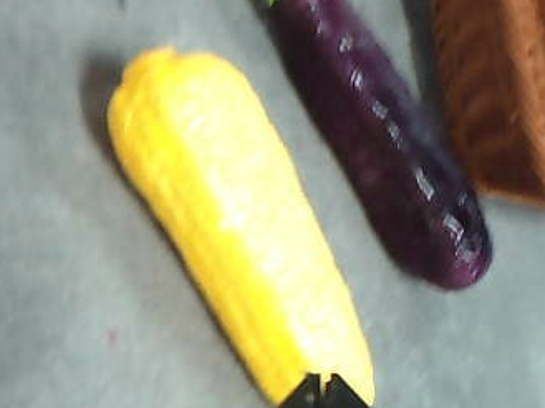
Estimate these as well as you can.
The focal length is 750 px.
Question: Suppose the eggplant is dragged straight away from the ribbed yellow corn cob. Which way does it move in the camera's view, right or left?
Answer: right

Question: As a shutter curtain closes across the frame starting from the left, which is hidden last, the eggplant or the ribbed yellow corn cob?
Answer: the eggplant

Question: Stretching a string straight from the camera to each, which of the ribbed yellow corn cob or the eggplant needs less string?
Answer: the ribbed yellow corn cob

